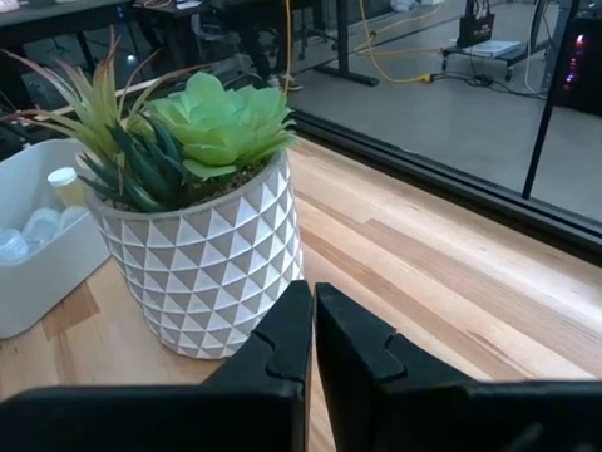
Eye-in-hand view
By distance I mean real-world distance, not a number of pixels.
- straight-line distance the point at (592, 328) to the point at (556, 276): 2 in
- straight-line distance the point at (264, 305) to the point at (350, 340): 8 in
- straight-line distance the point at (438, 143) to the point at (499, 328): 94 in
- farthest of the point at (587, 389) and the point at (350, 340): the point at (350, 340)
